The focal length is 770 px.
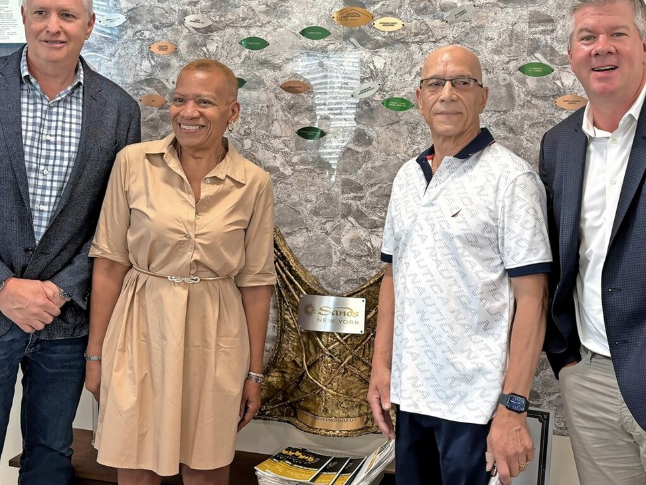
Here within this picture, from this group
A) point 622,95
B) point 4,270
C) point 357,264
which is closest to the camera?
point 622,95

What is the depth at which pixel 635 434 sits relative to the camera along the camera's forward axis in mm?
1685

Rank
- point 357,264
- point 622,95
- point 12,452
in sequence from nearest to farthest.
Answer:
point 622,95 < point 357,264 < point 12,452

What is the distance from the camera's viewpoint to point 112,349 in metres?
2.20

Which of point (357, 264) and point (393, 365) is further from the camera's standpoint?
point (357, 264)

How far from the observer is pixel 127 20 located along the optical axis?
8.98 ft

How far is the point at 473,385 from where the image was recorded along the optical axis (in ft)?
5.91

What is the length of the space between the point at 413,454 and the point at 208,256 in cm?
76

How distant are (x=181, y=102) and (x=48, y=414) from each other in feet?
3.34

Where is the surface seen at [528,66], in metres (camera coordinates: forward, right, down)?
(2.31, 0.62, -0.53)

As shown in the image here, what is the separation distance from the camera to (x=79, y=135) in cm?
225

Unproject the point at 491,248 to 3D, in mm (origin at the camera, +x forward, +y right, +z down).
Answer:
(1800, 395, 15)

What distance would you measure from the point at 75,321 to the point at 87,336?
3.0 inches

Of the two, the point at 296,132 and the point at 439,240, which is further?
the point at 296,132

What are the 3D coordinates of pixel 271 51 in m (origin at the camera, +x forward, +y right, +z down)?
(2.58, -0.17, -0.63)

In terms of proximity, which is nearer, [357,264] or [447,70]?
[447,70]

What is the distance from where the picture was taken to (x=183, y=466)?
2.28 m

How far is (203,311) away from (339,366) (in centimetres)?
53

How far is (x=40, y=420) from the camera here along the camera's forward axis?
7.74ft

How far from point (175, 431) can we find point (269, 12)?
1.37 meters

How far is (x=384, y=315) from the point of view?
2.08 m

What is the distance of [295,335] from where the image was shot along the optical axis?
255 centimetres

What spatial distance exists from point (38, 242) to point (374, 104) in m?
1.09
